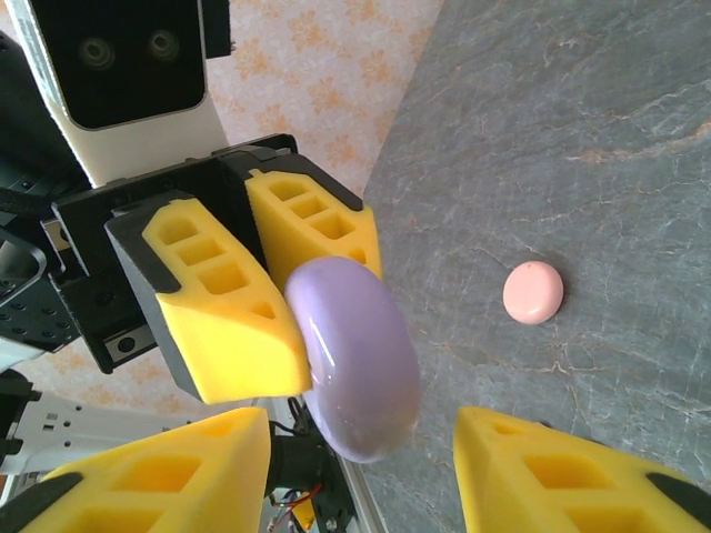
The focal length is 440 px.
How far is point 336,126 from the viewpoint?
2.372 feet

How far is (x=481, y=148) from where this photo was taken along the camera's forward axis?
46.0cm

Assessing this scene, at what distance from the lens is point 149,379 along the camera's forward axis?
2.585ft

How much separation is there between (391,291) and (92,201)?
1.412 ft

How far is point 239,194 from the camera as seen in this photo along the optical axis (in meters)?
0.149

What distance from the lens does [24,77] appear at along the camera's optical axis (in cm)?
17.0

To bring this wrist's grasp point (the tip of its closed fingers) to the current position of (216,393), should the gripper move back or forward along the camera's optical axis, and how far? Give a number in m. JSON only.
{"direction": "forward", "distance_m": 0.018}

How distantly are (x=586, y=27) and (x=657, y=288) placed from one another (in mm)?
246

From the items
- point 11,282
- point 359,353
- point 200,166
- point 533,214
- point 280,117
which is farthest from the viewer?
point 280,117

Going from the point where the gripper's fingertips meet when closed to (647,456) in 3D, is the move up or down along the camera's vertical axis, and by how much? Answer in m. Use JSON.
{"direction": "down", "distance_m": 0.077}

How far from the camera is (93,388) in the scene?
76.0cm

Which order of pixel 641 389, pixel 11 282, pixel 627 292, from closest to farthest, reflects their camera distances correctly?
pixel 11 282
pixel 641 389
pixel 627 292

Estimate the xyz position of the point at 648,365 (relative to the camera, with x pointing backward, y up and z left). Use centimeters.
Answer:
(-26.1, -6.2, -17.5)

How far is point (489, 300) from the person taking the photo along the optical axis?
1.285ft

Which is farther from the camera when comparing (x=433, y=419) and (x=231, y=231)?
(x=433, y=419)

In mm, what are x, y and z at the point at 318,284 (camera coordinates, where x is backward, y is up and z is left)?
(-94, -5, 9)

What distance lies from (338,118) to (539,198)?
0.437 metres

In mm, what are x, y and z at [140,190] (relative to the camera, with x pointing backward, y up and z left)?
(-139, 23, 71)

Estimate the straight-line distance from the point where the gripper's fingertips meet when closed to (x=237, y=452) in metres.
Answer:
0.030

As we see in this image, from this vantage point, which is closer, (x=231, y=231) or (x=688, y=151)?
(x=231, y=231)

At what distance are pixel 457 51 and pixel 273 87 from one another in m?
0.282

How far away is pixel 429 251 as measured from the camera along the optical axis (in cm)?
49.2

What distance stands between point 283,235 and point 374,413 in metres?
0.064

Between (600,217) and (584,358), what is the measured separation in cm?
10.3

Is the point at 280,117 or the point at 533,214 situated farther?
the point at 280,117

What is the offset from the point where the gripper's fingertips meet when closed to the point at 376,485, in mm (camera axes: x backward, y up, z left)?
(-371, -205, -17)

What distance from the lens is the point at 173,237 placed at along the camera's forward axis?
0.120 meters
